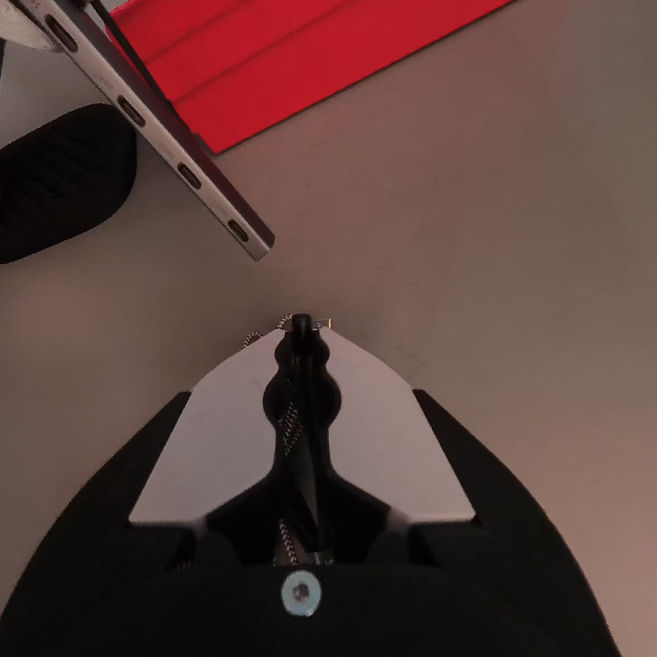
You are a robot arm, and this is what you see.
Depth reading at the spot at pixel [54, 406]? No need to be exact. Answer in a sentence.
Relative to the camera, the spot at pixel [54, 406] sits at a depth of 24 centimeters.
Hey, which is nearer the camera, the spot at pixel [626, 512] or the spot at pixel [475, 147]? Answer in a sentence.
Weighing the spot at pixel [626, 512] against the spot at pixel [475, 147] for camera distance, the nearer is the spot at pixel [626, 512].
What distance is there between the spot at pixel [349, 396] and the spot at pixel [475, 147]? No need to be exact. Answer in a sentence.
Taking depth into account, the spot at pixel [349, 396] and the spot at pixel [475, 147] are 20 centimeters apart.
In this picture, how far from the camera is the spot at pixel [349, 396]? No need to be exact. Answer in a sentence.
Seen from the camera, the spot at pixel [349, 396] lies at a depth of 9 centimeters.
